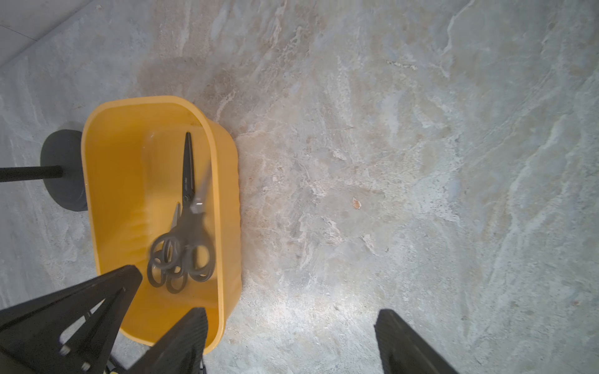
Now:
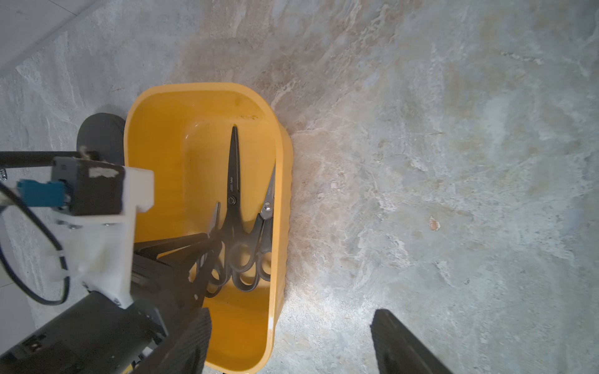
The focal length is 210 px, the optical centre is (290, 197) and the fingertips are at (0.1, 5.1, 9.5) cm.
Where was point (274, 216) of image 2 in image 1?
[214, 210]
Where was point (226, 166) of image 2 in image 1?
[181, 169]
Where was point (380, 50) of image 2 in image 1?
[299, 63]
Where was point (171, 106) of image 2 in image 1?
[122, 119]
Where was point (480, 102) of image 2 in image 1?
[378, 101]
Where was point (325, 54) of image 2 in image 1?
[257, 68]
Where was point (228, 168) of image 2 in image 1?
[183, 170]
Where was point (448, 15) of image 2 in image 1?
[346, 34]
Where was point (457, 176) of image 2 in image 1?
[368, 162]
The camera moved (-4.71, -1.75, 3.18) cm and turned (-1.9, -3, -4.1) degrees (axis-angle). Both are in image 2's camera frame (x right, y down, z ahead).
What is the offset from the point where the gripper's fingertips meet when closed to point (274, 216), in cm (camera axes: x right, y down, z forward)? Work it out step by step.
In image 1: (214, 210)
Lens distortion: small
Without the rotation = (214, 210) rotated by (1.9, 3, 4.1) degrees = (226, 198)
Parallax in x = 226 - 274 = -48 px
Pixels from centre = 226 - 290 = -64 px
Depth = (focal length * move right - pixels from centre * move ahead) / parallax = (210 * (-4.71) - (-64) * 3.18) / (-48) = (-989.1 - (-203.52)) / (-48) = -785.58 / (-48) = 16.4 cm
Right of the camera ~ -1.2 cm
Down from the camera ~ 1.3 cm
From the fingertips = (right, down, depth) - fingertips = (-1.2, 1.3, 16.4) - (0.1, 5.1, 9.5) = (-1.3, -3.8, 6.9) cm
Between the fingers? no
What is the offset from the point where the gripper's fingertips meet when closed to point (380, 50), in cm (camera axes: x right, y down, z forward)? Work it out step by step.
In image 1: (299, 63)
Lens distortion: small
Without the rotation = (299, 63) rotated by (1.9, 3, 4.1) degrees = (320, 54)
Parallax in x = 320 - 380 = -60 px
Pixels from centre = 320 - 290 = 30 px
Depth = (focal length * move right - pixels from centre * move ahead) / parallax = (210 * (-4.71) - 30 * 3.18) / (-60) = (-989.1 - 95.4) / (-60) = -1084.5 / (-60) = 18.1 cm
Right of the camera ~ 7.7 cm
Down from the camera ~ -11.9 cm
From the fingertips = (right, down, depth) - fingertips = (7.7, -11.9, 18.1) - (0.1, 5.1, 9.5) = (7.6, -17.0, 8.6) cm
Between the fingers? no
